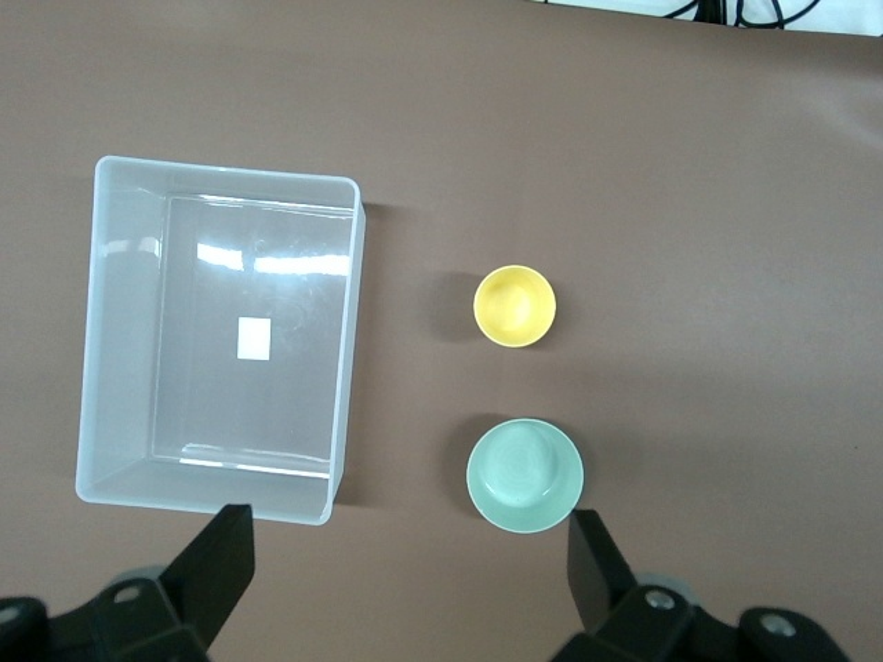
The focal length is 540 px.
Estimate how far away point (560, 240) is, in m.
0.59
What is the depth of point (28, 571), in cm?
60.2
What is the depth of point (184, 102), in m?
0.58
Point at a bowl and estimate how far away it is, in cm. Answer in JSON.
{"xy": [526, 476], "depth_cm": 59.5}
